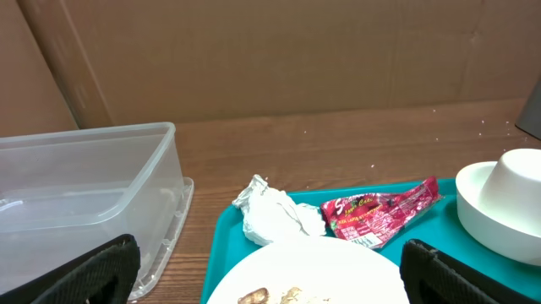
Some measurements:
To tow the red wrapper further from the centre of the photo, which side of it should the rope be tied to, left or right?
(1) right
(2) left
1
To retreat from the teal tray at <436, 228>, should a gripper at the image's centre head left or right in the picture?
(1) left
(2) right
1
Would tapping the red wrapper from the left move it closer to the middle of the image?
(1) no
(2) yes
1
